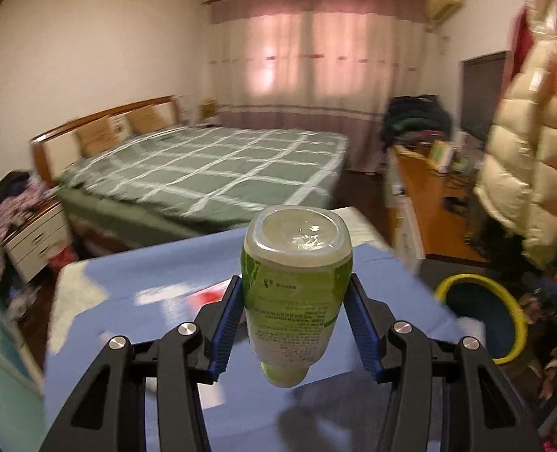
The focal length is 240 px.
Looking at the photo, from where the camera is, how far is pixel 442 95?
1957mm

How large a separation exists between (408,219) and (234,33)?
3225mm

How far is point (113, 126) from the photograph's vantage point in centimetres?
183.8

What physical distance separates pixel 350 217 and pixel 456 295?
0.30 metres

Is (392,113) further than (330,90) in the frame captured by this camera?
No

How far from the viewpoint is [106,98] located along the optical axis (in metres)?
1.72

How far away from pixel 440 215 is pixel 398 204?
0.49 m

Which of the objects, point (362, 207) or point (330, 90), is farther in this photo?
point (330, 90)

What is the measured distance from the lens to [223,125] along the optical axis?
3197mm

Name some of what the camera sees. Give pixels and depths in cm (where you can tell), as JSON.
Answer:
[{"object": "trash bin", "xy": [518, 318]}, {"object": "blue tabletop", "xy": [143, 279], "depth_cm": 35.0}]

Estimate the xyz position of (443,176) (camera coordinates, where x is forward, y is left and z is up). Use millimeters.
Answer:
(1295, -1068, 321)

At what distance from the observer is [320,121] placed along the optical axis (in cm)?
278.1

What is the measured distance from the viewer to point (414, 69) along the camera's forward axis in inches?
83.29

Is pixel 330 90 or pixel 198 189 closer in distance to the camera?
pixel 198 189

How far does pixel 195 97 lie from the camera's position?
2.95 metres

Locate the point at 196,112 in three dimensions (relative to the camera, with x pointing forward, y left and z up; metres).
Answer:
(3.077, 1.188, 1.613)

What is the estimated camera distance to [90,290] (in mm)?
308

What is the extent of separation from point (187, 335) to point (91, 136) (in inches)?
92.27
